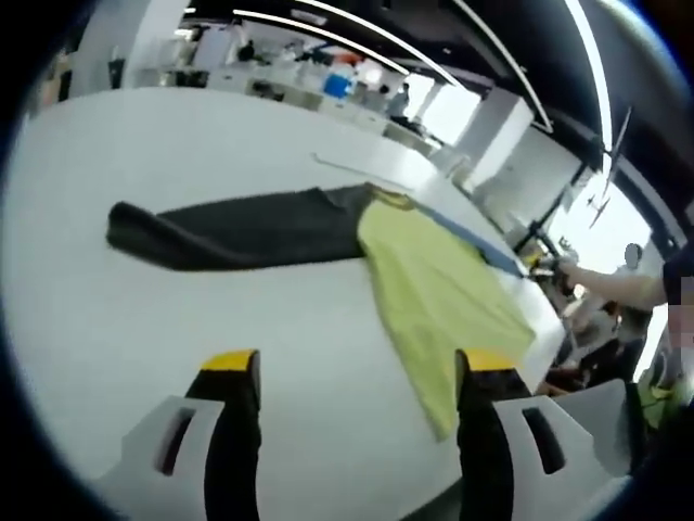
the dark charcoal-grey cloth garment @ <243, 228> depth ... 9 inches.
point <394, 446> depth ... 5 inches.
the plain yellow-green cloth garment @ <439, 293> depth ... 12 inches.
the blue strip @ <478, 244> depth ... 22 inches.
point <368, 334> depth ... 8 inches.
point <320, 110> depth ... 76 inches.
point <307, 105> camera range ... 91 inches.
